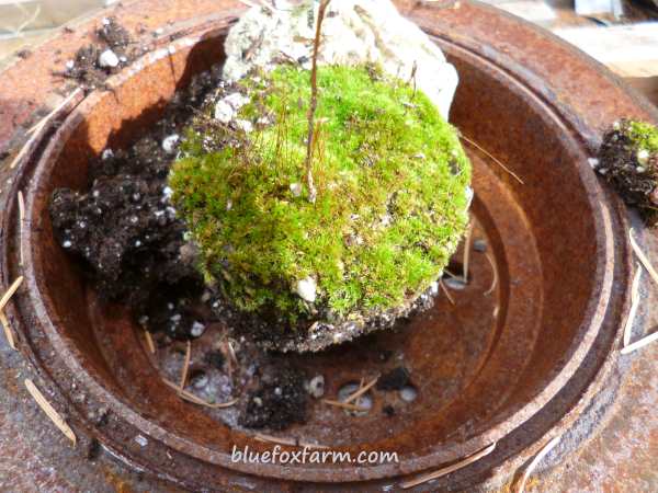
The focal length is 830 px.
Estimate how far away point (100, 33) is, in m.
0.289
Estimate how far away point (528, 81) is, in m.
0.286
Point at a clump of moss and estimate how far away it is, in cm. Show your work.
Pixel: (350, 210)
Endpoints: (177, 208), (468, 182)
Apparent size = √((468 − 177)² + (208 − 182)²) = 292 px
True size ≈ 8.5 cm
Depth = focal length × true size / apparent size = 830 × 8.5 / 292 = 24.2 cm
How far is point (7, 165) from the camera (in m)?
0.256
